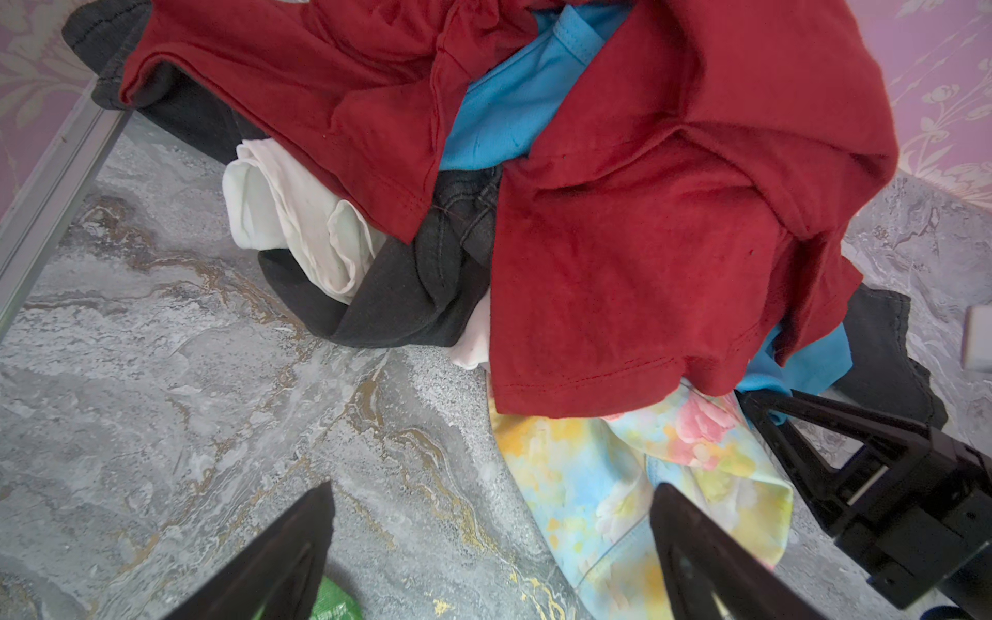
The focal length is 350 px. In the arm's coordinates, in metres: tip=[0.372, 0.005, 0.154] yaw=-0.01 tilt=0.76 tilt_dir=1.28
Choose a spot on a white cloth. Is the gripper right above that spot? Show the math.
White cloth: pixel (290, 215)
Spot straight below the gripper: (433, 445)
Offset right in the picture: about -0.081 m
Offset up in the picture: about 0.107 m
Picture right, in the arm's axes = (cos(yaw), sin(yaw)) = (cos(-0.01), sin(-0.01)) = (1.000, -0.010)
Picture up, in the arm's axes = (-sin(yaw), cos(yaw)) = (0.010, 1.000)
Move = offset right * picture right + offset up * picture up = -0.081 * (1.000, -0.010) + 0.107 * (0.010, 1.000) = (-0.080, 0.108) m
New position = tip + move = (0.372, 0.005) + (-0.080, 0.108) = (0.292, 0.113) m
Length of the move = sqrt((-0.080)^2 + 0.108^2) = 0.134 m
Lined up (within 0.02 m)? 0.134 >= 0.02, so no
